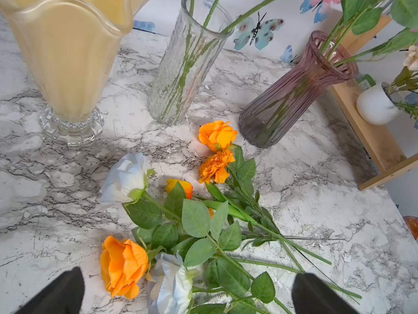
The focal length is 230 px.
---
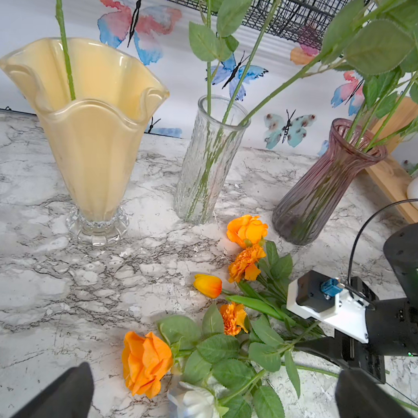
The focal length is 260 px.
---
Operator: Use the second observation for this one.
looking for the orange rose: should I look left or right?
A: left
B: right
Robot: A
